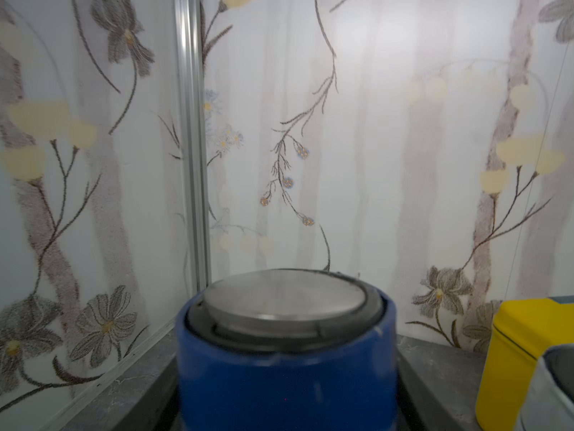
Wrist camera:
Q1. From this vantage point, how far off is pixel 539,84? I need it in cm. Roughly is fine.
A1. About 34 centimetres

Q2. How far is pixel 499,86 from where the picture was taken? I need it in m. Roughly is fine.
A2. About 0.35 metres

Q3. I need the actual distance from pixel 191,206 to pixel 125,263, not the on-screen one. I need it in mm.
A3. About 160 millimetres

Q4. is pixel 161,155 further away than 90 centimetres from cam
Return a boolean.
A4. False

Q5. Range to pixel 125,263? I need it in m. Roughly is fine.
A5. About 0.40 metres

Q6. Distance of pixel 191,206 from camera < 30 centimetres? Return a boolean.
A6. False

